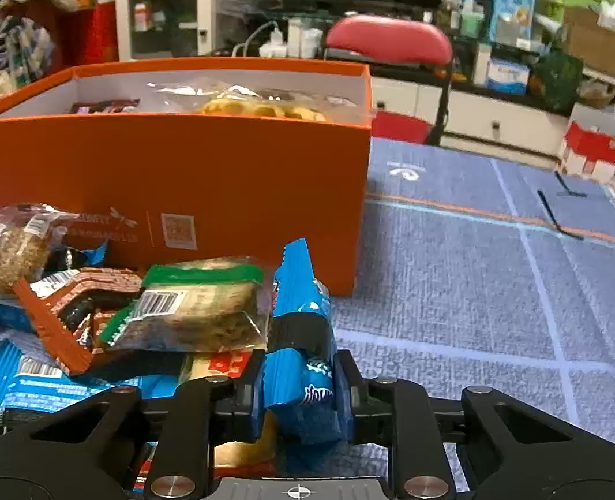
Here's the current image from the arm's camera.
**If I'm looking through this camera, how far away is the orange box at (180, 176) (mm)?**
207 millimeters

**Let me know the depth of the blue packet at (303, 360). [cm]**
12.0 centimeters

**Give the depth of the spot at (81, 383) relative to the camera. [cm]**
15.4 centimeters

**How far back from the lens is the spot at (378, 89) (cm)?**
137.8 centimeters

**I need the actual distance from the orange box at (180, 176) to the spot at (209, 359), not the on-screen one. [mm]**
94 millimeters

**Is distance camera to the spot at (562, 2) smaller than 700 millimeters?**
Nope

